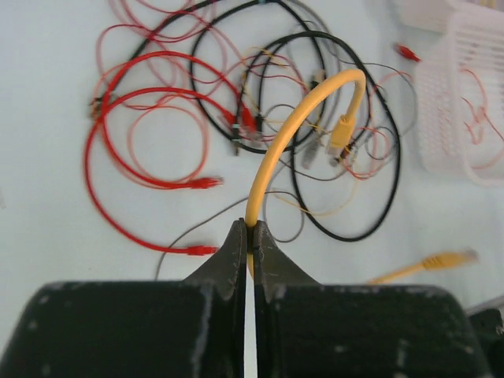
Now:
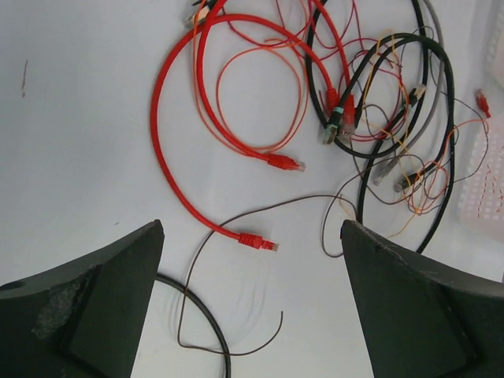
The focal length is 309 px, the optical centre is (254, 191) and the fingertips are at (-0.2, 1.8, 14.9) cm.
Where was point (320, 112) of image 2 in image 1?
[224, 133]
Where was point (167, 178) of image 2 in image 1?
[114, 226]
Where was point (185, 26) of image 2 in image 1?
[92, 120]
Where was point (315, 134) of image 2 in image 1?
[229, 150]
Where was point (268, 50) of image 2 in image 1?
[161, 106]
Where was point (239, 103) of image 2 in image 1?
[151, 154]
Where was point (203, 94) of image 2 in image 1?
[120, 159]
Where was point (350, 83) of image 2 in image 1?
[239, 100]
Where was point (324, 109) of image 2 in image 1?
[227, 129]
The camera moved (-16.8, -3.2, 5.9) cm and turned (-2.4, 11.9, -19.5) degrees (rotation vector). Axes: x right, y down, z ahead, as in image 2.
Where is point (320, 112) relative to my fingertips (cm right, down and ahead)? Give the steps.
In image 1: (224, 133)
Lens distortion: small
With the camera's turn undone = (224, 133) rotated by (2.4, -11.9, 19.5) degrees = (182, 99)
Parallax in x = 182 - 320 = -138 px
Pixels from centre = 182 - 254 = -72 px
Depth = (focal length × move right - pixels from centre × move ahead) / parallax = (309 × (-16.8) - (-72) × 5.9) / (-138) = (-5191.2 - (-424.8)) / (-138) = -4766.4 / (-138) = 34.5 cm
Right of the camera = (x - centre x) × depth / focal length = (320 - 254) × 34.5 / 309 = 7.4 cm
Down from the camera = (y - centre y) × depth / focal length = (112 - 191) × 34.5 / 309 = -8.8 cm
Offset = (right, down, depth) - fingertips = (7.4, -8.8, 34.5) - (-0.2, 1.8, 14.9) = (7.6, -10.6, 19.6) cm
Between the fingers? no
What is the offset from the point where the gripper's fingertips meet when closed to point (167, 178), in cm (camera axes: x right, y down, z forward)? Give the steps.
In image 1: (114, 226)
Lens distortion: small
With the camera's turn undone = (114, 226) rotated by (2.4, -11.9, 19.5) degrees = (26, 150)
Parallax in x = 26 - 167 = -141 px
Pixels from centre = 26 - 254 = -228 px
Depth = (focal length × move right - pixels from centre × move ahead) / parallax = (309 × (-16.8) - (-228) × 5.9) / (-141) = (-5191.2 - (-1345.2)) / (-141) = -3846 / (-141) = 27.3 cm
Right of the camera = (x - centre x) × depth / focal length = (167 - 254) × 27.3 / 309 = -7.7 cm
Down from the camera = (y - centre y) × depth / focal length = (178 - 191) × 27.3 / 309 = -1.1 cm
Offset = (right, down, depth) - fingertips = (-7.7, -1.1, 27.3) - (-0.2, 1.8, 14.9) = (-7.5, -2.9, 12.4) cm
Between the fingers? no
